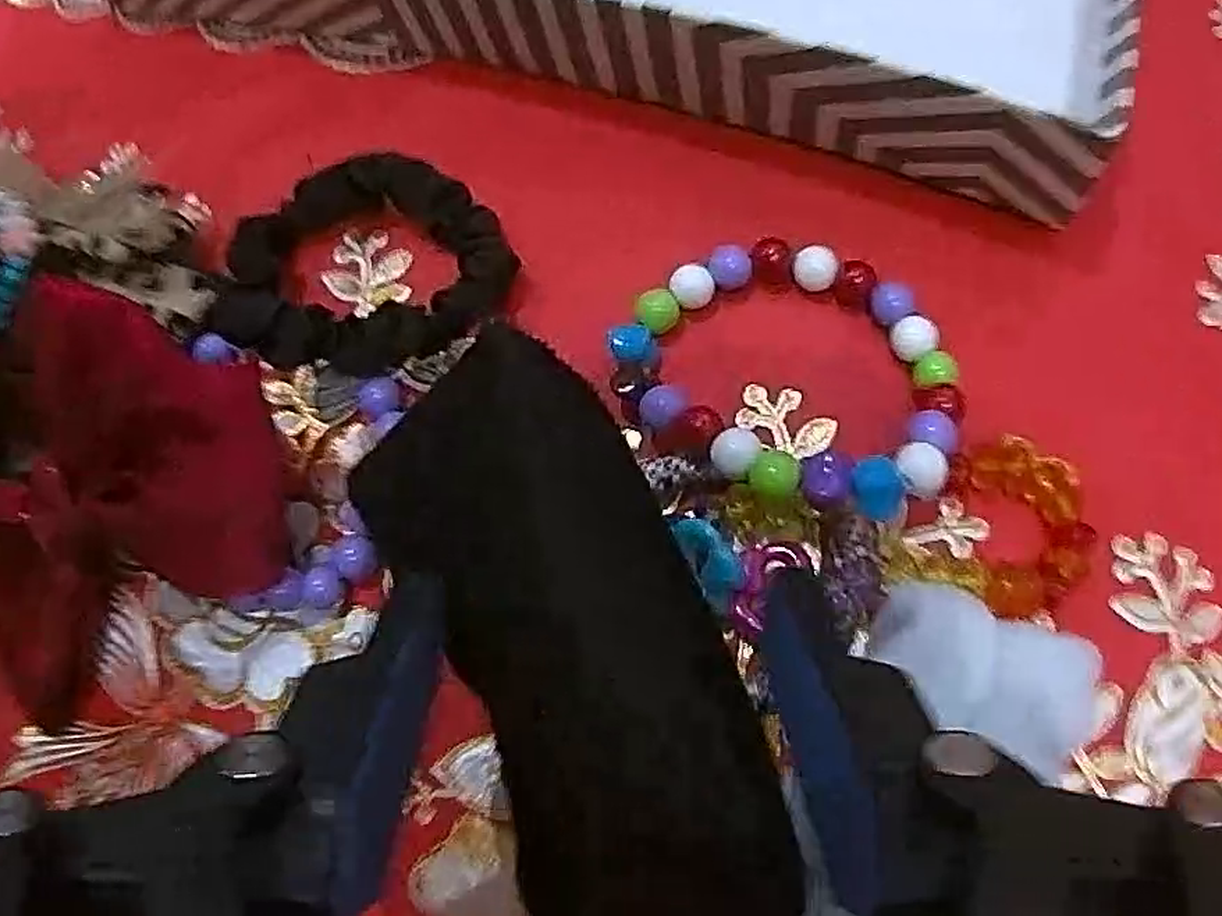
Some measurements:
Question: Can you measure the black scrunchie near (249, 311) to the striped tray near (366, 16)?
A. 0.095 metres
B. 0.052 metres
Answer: A

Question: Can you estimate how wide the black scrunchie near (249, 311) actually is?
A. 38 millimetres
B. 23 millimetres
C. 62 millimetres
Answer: C

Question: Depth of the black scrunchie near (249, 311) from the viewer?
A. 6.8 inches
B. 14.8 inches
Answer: A

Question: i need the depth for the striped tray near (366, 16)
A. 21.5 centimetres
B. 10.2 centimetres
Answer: A

